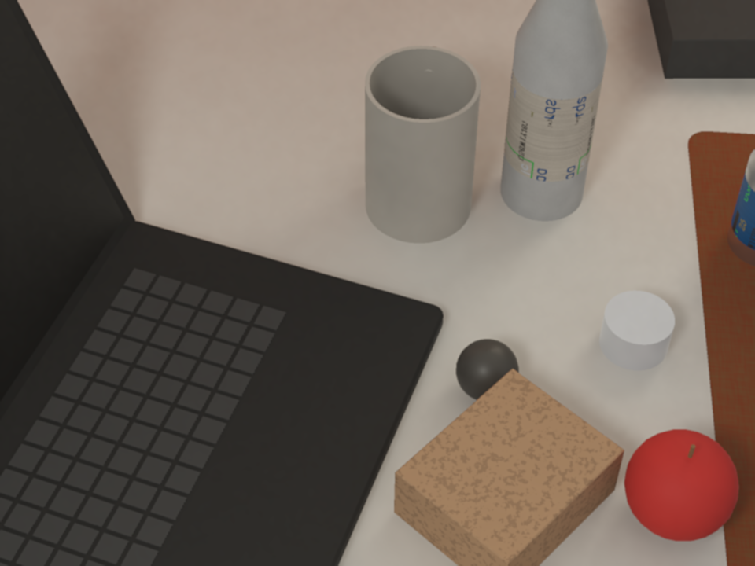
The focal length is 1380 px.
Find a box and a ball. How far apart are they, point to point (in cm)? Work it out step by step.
Box: pixel (507, 478), depth ≈ 79.0 cm
Ball: pixel (484, 365), depth ≈ 85.3 cm
Offset in the image plane ≈ 6.1 cm
Depth offset = 85.3 − 79.0 = 6.3 cm
Distance = √(offset in the image plane² + depth offset²) = √(6.1² + 6.3²) = 8.8 cm
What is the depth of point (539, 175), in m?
0.951
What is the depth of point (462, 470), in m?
0.793
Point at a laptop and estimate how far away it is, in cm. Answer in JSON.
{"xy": [173, 368], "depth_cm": 88.1}
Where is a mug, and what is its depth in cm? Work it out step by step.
Pixel: (420, 152)
Edge pixels: (422, 45), (422, 242)
Span in pixels = 242 − 45 = 197 px
Physical span ≈ 13.6 cm
Depth = focal length × physical span ÷ span in pixels = 1380 × 13.6 ÷ 197 = 95.3 cm
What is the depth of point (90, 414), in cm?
85.7
